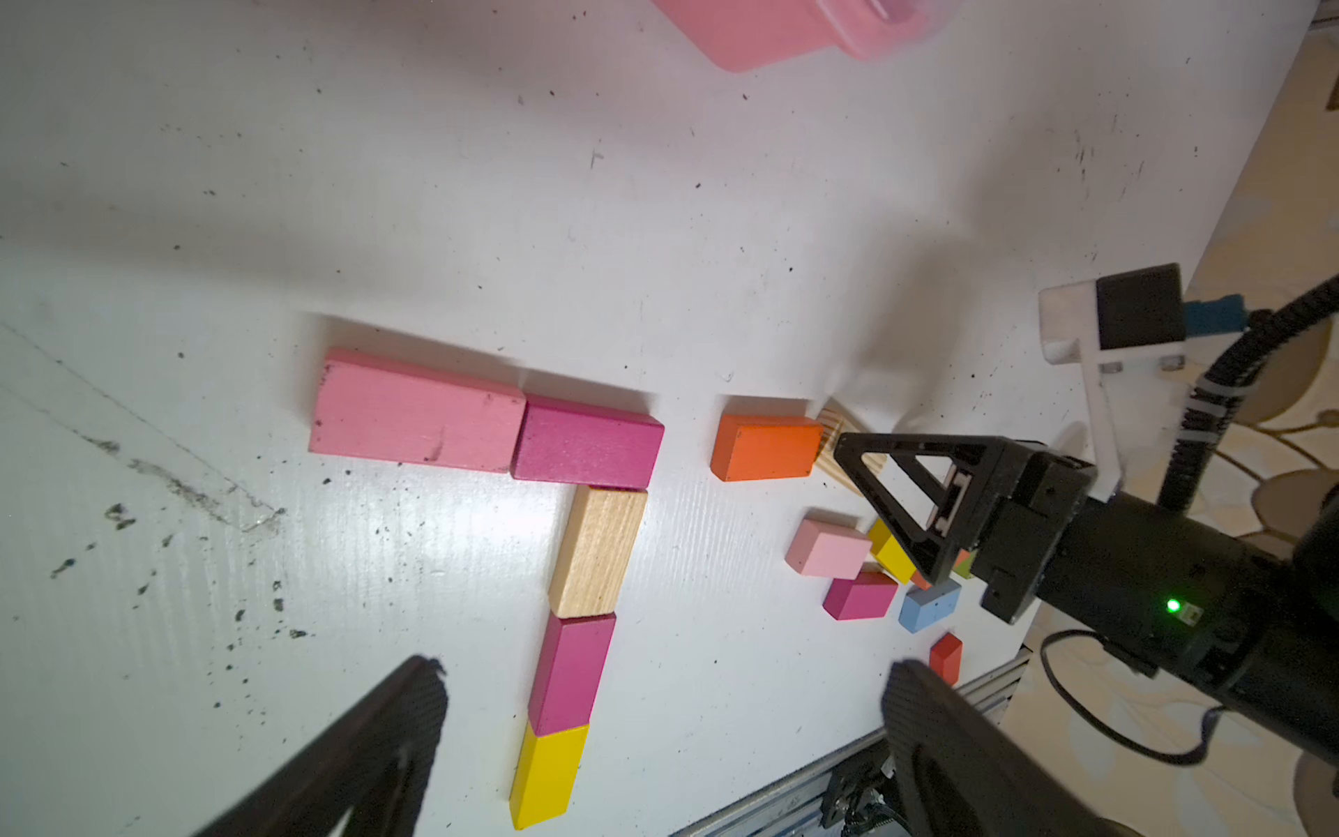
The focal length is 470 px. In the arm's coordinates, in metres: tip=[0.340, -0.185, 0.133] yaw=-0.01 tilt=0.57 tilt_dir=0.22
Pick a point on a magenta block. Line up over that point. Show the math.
Magenta block: at (588, 446)
Going straight down, the gripper lands at: (525, 476)
Error right in the picture ≈ 0.025 m
Error up in the picture ≈ 0.006 m
Picture right, in the arm's axes = (cos(yaw), sin(yaw)) = (cos(-0.01), sin(-0.01)) = (1.000, -0.010)
Picture up, in the arm's axes = (-sin(yaw), cos(yaw)) = (0.010, 1.000)
Move = error right · picture right + error up · picture up = 0.025 · (1.000, -0.010) + 0.006 · (0.010, 1.000) = (0.025, 0.006) m
New position = tip + move = (0.340, -0.185) + (0.025, 0.006) = (0.365, -0.179) m
Distance to move = √(0.025² + 0.006²) = 0.026 m
Lined up already (within 0.02 m)? 0.026 ≥ 0.02, so no
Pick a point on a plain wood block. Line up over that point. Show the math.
Plain wood block: at (602, 521)
Going straight down, the gripper lands at: (525, 476)
Error right in the picture ≈ 0.031 m
Error up in the picture ≈ -0.029 m
Picture right, in the arm's axes = (cos(yaw), sin(yaw)) = (cos(-0.01), sin(-0.01)) = (1.000, -0.010)
Picture up, in the arm's axes = (-sin(yaw), cos(yaw)) = (0.010, 1.000)
Move = error right · picture right + error up · picture up = 0.031 · (1.000, -0.010) + (-0.029) · (0.010, 1.000) = (0.031, -0.029) m
New position = tip + move = (0.340, -0.185) + (0.031, -0.029) = (0.371, -0.214) m
Distance to move = √(0.031² + (-0.029)²) = 0.042 m
Lined up already (within 0.02 m)? 0.042 ≥ 0.02, so no
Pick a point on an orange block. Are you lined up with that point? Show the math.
Orange block: at (764, 446)
Going straight down, the gripper lands at: (525, 476)
Error right in the picture ≈ 0.118 m
Error up in the picture ≈ -0.013 m (measured parallel to the ground, though from here the point appears above the landing spot)
Picture right, in the arm's axes = (cos(yaw), sin(yaw)) = (cos(-0.01), sin(-0.01)) = (1.000, -0.010)
Picture up, in the arm's axes = (-sin(yaw), cos(yaw)) = (0.010, 1.000)
Move = error right · picture right + error up · picture up = 0.118 · (1.000, -0.010) + (-0.013) · (0.010, 1.000) = (0.118, -0.014) m
New position = tip + move = (0.340, -0.185) + (0.118, -0.014) = (0.458, -0.199) m
Distance to move = √(0.118² + (-0.014)²) = 0.119 m
Lined up (within 0.02 m)? 0.119 ≥ 0.02, so no
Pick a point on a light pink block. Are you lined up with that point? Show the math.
Light pink block: at (830, 550)
Going straight down, the gripper lands at: (525, 476)
Error right in the picture ≈ 0.181 m
Error up in the picture ≈ -0.094 m
Picture right, in the arm's axes = (cos(yaw), sin(yaw)) = (cos(-0.01), sin(-0.01)) = (1.000, -0.010)
Picture up, in the arm's axes = (-sin(yaw), cos(yaw)) = (0.010, 1.000)
Move = error right · picture right + error up · picture up = 0.181 · (1.000, -0.010) + (-0.094) · (0.010, 1.000) = (0.180, -0.096) m
New position = tip + move = (0.340, -0.185) + (0.180, -0.096) = (0.520, -0.281) m
Distance to move = √(0.180² + (-0.096)²) = 0.204 m
Lined up (within 0.02 m)? 0.204 ≥ 0.02, so no
